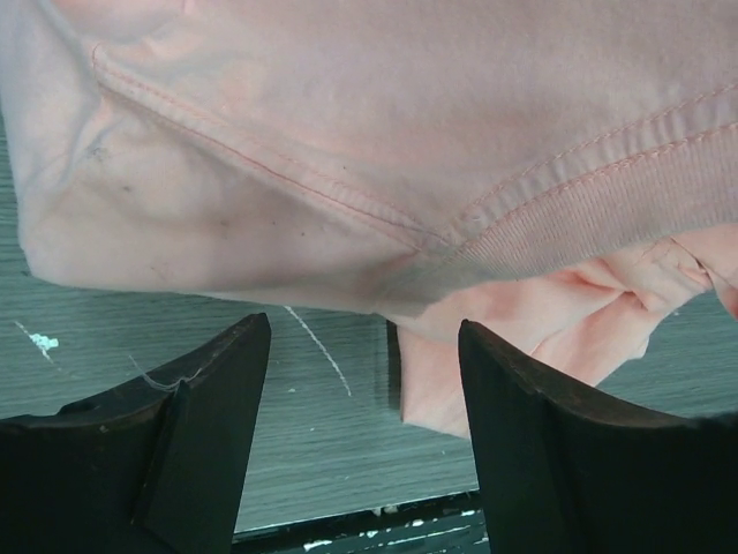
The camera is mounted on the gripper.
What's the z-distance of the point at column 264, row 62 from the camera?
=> I'd say 15.0 cm.
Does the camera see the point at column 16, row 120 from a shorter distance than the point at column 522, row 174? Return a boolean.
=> false
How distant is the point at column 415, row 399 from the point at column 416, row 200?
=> Straight line: 12.1 cm.
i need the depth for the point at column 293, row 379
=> The camera is 23.0 cm from the point at column 293, row 379.
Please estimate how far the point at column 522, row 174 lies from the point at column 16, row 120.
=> I'd say 17.3 cm.
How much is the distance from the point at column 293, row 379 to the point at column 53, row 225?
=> The distance is about 12.4 cm.
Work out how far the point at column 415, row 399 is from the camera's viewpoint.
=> It's about 22.4 cm away.
